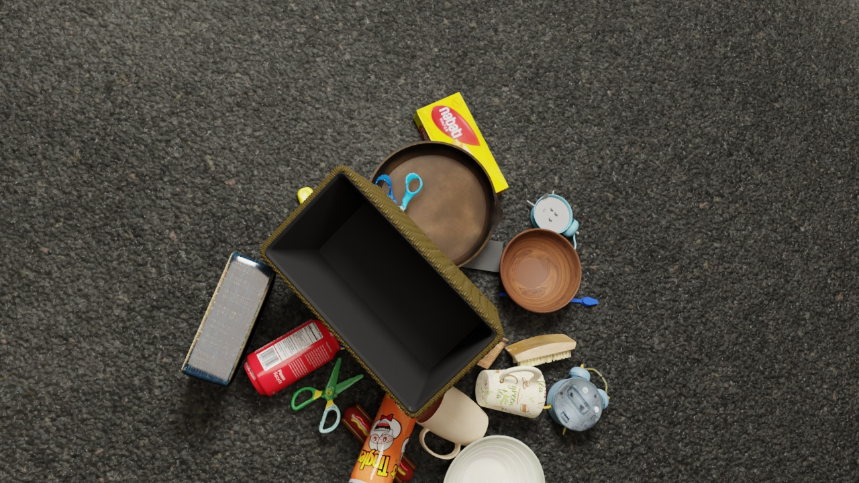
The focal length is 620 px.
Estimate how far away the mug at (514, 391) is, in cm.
102.0
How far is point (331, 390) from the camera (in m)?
1.000
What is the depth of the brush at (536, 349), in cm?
108.1
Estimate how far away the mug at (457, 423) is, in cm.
101.0
